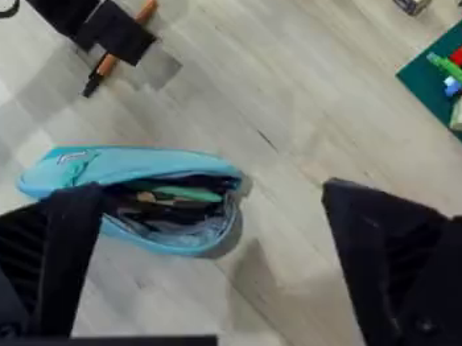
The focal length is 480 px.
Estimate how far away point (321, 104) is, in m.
0.531
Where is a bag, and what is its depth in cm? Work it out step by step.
Pixel: (173, 189)
Opposite edges: (125, 239), (134, 147)
Size in the image = √((134 - 125)² + (239 - 147)²) = 92 px
Actual size ≈ 9.5 cm
Depth = focal length · actual size / size in the image = 480 · 9.5 / 92 = 49.6 cm
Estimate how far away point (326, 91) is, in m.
0.533
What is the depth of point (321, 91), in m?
0.533
